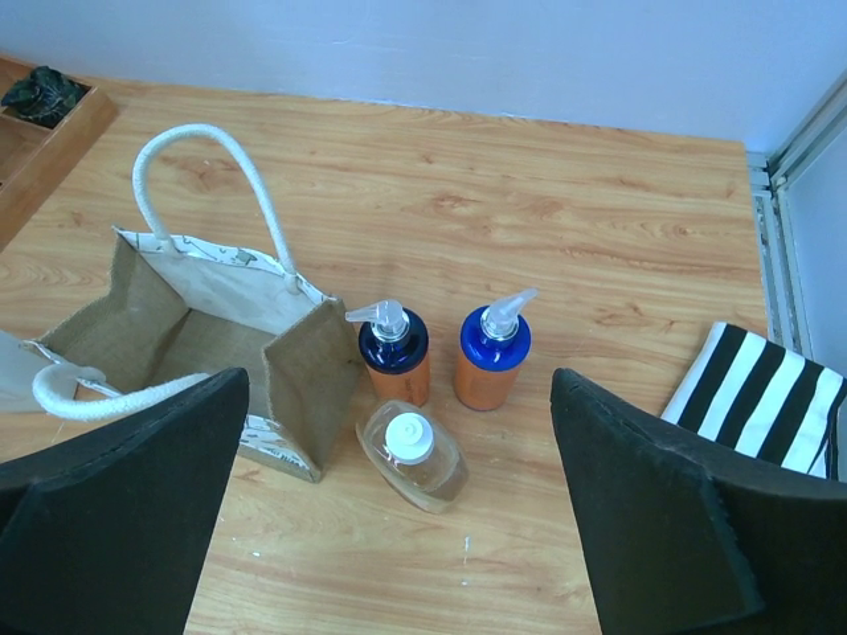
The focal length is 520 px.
In the real world, how wide is the white cap at pixel <410, 439>? approximately 30 mm
camera to the white cap at pixel <410, 439> distance pls approximately 319 mm
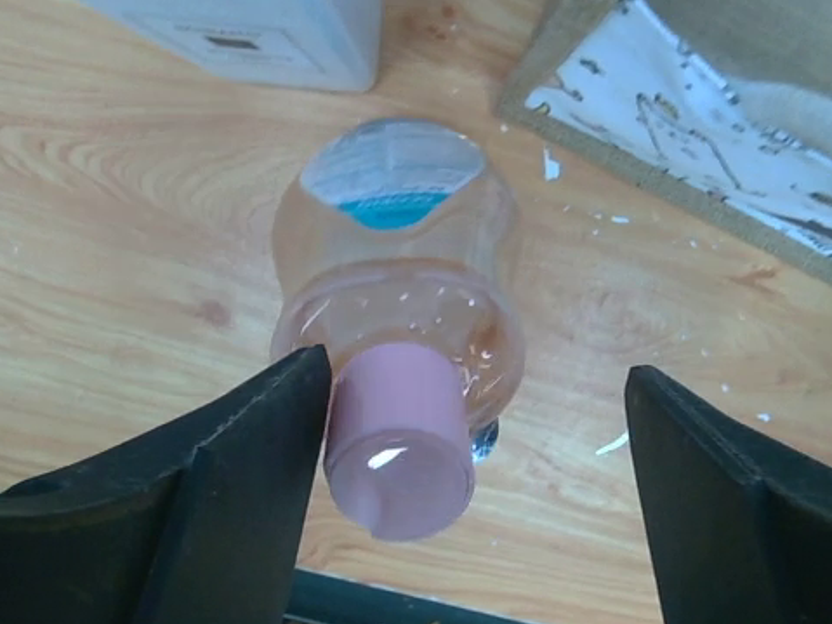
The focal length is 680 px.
In the real world, how wide is the pink cap? approximately 28 mm
camera to the pink cap distance pls approximately 130 mm
